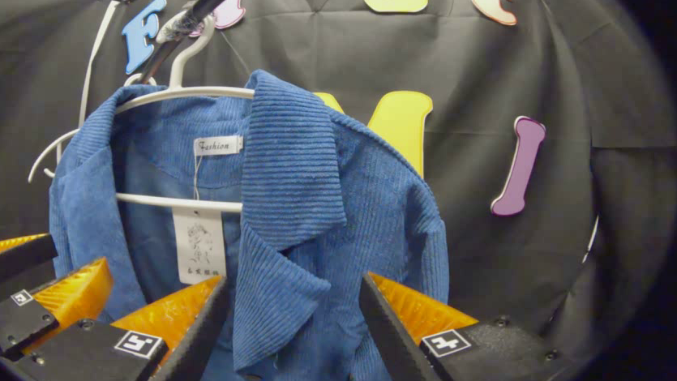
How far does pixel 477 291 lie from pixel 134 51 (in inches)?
59.16

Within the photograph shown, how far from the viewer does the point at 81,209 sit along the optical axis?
0.429 ft

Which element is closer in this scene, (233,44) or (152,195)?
(152,195)

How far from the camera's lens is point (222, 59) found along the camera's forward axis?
597mm

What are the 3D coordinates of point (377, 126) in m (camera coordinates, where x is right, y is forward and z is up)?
(0.093, 0.575, 0.164)

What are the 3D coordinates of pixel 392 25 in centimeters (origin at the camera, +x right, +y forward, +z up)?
(17.1, 56.6, 50.3)

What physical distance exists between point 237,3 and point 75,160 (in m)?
0.79

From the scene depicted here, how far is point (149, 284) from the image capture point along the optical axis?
194mm

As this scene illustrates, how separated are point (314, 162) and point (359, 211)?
4.7 cm

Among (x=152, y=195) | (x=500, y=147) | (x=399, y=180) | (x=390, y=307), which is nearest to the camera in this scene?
(x=390, y=307)

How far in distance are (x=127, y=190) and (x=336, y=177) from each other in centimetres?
20.7

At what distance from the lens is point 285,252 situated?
0.16 meters

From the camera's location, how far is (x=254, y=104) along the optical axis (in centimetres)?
15.2

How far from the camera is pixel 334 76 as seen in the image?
58.6 cm

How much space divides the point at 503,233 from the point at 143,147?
0.80 m

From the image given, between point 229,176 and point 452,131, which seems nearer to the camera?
point 229,176

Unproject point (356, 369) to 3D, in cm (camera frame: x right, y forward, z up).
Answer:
(2.7, 19.4, -19.5)

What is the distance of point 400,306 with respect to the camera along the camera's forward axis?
0.368 feet

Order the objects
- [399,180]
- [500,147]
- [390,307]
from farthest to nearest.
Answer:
1. [500,147]
2. [399,180]
3. [390,307]

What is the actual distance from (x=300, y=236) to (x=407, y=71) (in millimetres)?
586

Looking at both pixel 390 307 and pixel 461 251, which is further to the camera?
pixel 461 251

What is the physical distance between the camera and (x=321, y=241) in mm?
173

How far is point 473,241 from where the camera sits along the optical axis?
2.040 ft
